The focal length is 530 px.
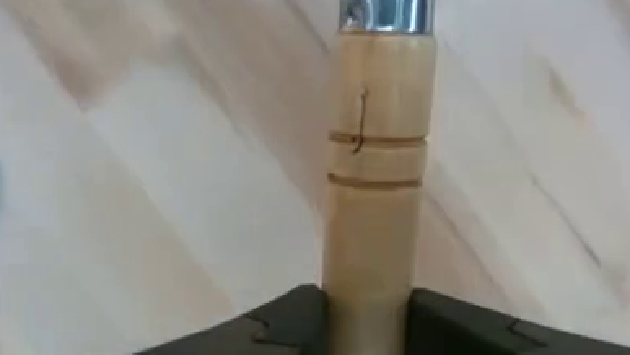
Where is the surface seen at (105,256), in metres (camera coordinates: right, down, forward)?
(-0.075, 0.028, 0.187)

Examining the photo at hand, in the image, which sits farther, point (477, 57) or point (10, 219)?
point (10, 219)

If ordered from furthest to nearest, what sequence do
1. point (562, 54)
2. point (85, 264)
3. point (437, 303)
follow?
point (85, 264) → point (562, 54) → point (437, 303)

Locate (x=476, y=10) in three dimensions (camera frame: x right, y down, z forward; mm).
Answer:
(49, -51, 165)

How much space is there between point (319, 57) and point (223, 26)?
0.03 metres

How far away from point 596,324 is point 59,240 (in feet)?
0.62

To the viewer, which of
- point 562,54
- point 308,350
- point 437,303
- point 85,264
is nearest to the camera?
point 308,350

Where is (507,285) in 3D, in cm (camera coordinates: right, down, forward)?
(6.5, 3.7, 17.5)

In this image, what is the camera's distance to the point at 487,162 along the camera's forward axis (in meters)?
0.17

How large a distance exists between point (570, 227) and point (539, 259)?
0.01 m

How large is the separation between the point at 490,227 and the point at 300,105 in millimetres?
74

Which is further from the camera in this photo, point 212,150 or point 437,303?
point 212,150

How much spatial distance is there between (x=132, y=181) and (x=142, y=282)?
0.120 ft

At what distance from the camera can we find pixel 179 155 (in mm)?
180

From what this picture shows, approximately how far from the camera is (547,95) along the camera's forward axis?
0.17 metres

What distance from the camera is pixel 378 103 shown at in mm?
88

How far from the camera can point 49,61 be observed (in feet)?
0.59

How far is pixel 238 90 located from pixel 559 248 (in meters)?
0.12

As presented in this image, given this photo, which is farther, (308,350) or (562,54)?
(562,54)

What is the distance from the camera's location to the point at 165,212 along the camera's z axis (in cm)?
18.3

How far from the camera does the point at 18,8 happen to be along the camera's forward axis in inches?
7.01

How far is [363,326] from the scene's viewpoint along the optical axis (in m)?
0.10

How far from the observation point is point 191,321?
0.19 metres
